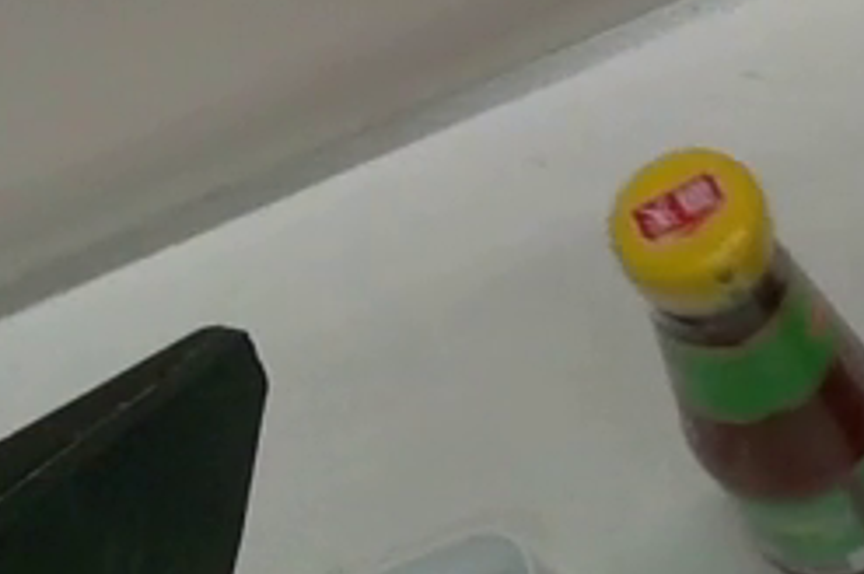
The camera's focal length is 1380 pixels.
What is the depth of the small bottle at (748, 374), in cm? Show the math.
Physical span ≈ 4.4 cm
Opposite edges: (681, 408), (847, 325)
Apparent span = √((847 − 681)² + (408 − 325)²) = 186 px
Depth = focal length × physical span / apparent span = 1380 × 4.4 / 186 = 32.6 cm
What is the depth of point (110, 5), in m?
0.500
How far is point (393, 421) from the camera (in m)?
0.497
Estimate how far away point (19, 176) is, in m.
0.559
